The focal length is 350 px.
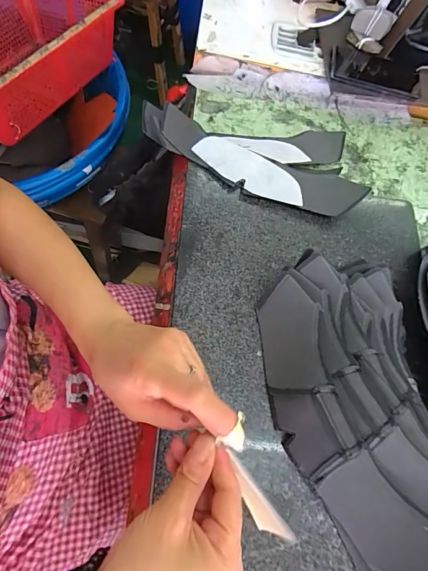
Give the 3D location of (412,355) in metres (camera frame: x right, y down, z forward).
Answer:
(0.245, 0.084, 0.461)

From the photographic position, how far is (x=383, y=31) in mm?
598

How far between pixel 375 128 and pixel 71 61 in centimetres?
59.2

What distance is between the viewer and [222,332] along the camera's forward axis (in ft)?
1.36

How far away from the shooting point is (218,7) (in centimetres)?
60.9

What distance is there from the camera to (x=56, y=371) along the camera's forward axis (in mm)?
404

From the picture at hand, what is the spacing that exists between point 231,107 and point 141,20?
4.647ft

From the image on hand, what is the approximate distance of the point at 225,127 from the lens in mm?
551

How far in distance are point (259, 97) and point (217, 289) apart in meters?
0.37

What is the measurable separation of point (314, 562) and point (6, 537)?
306mm

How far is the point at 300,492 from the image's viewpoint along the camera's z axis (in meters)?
0.38

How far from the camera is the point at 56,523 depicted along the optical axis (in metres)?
0.40

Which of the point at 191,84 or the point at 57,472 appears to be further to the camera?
the point at 191,84

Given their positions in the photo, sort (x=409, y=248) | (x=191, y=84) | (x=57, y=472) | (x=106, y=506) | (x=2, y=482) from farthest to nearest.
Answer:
(x=191, y=84), (x=409, y=248), (x=106, y=506), (x=57, y=472), (x=2, y=482)

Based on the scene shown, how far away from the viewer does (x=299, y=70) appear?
593 mm

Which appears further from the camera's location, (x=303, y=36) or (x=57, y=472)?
(x=303, y=36)

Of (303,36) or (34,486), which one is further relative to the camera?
(303,36)

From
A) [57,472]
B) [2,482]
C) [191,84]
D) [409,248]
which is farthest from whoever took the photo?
[191,84]

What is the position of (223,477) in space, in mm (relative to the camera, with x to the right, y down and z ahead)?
(4, 130, 248)

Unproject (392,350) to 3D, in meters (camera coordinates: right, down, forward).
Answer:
(0.197, 0.070, 0.411)

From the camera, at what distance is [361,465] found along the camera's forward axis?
1.166ft

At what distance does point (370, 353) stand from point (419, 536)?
6.33 inches

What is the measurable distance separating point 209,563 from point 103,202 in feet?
1.85
